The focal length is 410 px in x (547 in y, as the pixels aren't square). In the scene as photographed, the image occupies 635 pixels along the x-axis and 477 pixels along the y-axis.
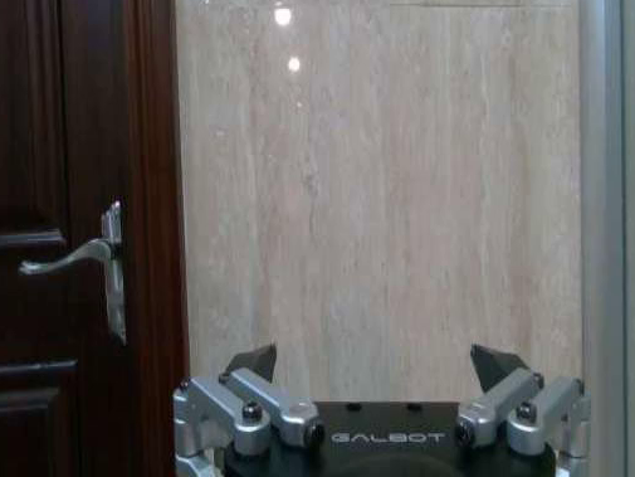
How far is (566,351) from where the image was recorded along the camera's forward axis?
527mm

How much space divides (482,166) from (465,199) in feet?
0.128

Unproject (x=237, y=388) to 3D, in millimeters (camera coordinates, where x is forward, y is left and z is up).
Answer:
(154, 29, -41)

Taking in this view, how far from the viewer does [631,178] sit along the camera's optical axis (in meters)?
0.474

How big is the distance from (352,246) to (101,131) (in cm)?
38.1

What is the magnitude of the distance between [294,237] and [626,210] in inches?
16.56

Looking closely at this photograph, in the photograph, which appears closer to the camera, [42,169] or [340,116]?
[340,116]

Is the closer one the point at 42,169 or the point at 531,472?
the point at 531,472

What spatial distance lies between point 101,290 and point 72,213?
91 mm

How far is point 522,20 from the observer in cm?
50.1

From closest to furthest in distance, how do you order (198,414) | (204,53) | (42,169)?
(198,414) → (204,53) → (42,169)

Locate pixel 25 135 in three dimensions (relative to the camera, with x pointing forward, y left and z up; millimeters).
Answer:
(601, 407, 109)

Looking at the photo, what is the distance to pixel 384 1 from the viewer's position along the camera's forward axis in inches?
19.62

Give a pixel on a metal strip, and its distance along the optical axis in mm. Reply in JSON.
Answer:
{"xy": [597, 165], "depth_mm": 490}

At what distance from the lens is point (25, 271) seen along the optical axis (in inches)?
21.91

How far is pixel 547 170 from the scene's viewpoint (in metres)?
0.512

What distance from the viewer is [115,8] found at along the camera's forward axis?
58.6 cm

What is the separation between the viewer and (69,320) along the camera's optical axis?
24.19 inches
